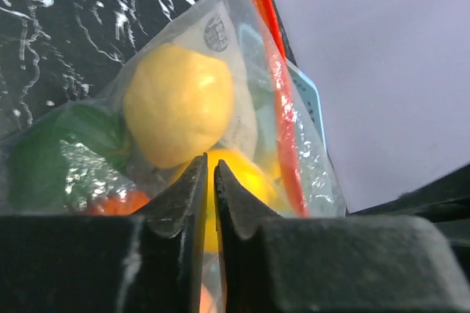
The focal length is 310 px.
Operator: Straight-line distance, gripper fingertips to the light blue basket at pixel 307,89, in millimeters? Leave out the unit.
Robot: 381
